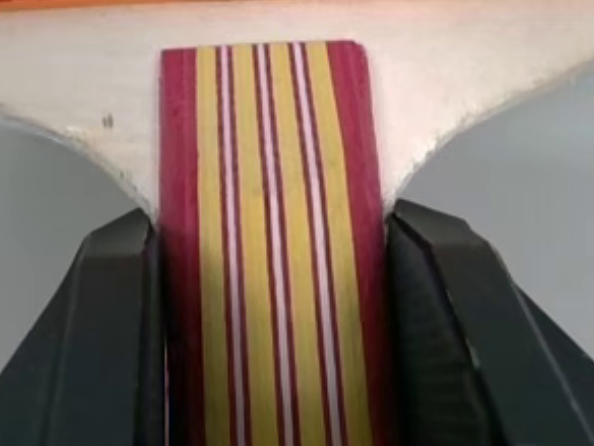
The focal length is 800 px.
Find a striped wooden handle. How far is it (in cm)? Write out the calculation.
Position in the image: (271, 204)
Edges: (172, 346), (387, 342)
Apparent size = sqrt((387 - 172)**2 + (346 - 342)**2) = 215 px
Real size ~ 2.1 cm
Depth = focal length * real size / apparent size = 800 * 2.1 / 215 = 7.8 cm
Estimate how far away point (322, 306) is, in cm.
7.8
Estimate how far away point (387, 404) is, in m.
0.076
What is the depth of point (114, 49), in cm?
9.6
